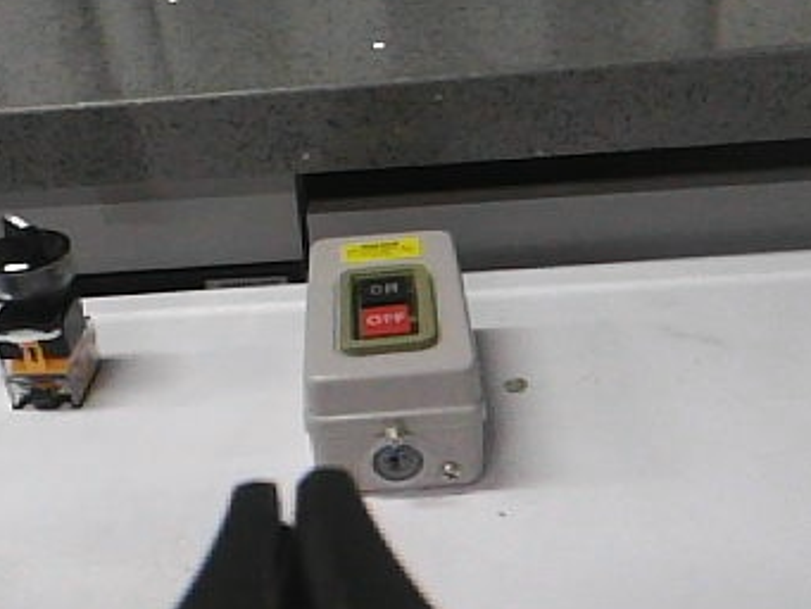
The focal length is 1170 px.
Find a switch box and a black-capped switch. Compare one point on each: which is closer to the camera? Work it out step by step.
Switch box: pixel (391, 362), depth ≈ 37.7 cm
Black-capped switch: pixel (41, 312), depth ≈ 44.6 cm
Depths: 37.7 < 44.6
Closer to the camera: switch box
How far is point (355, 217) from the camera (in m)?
0.526
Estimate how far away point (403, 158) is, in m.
0.494
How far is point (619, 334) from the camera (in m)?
0.468
